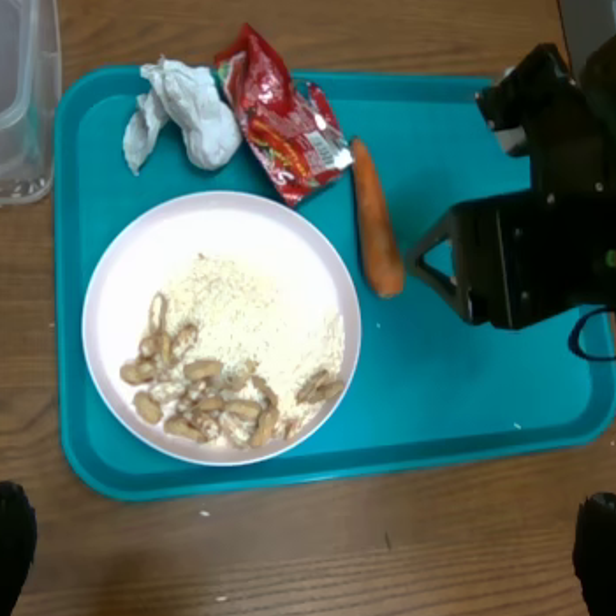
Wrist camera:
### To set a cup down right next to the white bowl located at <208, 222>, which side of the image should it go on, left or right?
Left

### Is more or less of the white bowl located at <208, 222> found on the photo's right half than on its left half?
Less

